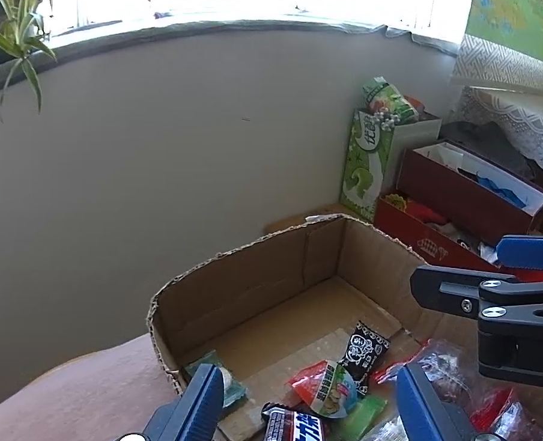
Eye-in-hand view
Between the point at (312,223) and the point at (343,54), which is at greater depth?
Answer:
the point at (343,54)
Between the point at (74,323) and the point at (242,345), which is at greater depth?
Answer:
the point at (74,323)
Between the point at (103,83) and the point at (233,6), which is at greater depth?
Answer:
the point at (233,6)
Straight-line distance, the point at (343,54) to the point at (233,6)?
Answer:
79.2 cm
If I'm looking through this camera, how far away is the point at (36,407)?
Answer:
19.7 cm
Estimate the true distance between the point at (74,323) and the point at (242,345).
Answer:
53.5 cm
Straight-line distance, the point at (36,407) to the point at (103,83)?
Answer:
44.2 cm
